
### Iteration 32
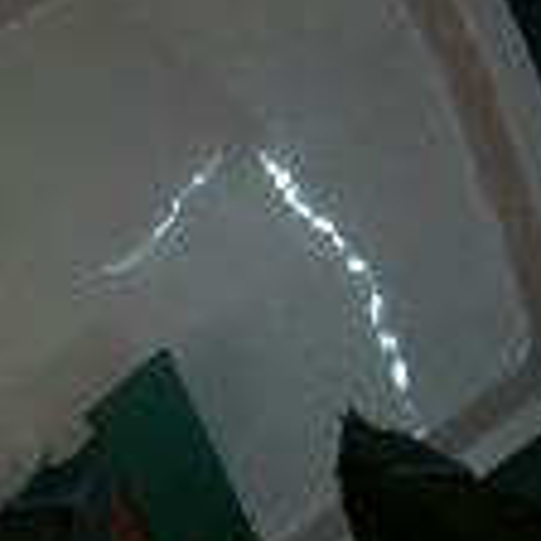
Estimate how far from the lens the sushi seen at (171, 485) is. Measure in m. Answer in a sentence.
Its depth is about 0.147 meters.
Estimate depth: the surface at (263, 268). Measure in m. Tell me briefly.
Approximately 0.196 meters.
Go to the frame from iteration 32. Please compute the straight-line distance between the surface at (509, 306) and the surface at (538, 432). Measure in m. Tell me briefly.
approx 0.026 meters

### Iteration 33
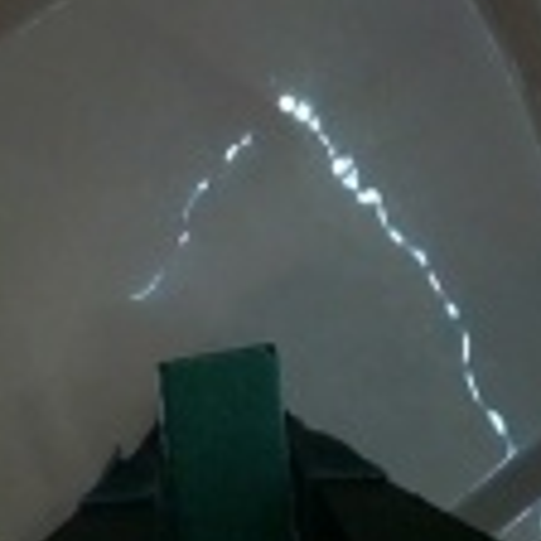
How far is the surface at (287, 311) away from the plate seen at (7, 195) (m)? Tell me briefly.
approx 0.068 meters
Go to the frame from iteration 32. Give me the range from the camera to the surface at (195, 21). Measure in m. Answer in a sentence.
Its depth is about 0.210 meters.
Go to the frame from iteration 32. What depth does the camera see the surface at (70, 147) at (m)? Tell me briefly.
0.197 meters from the camera.
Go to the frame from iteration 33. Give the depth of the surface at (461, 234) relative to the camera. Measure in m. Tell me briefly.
About 0.177 meters from the camera.
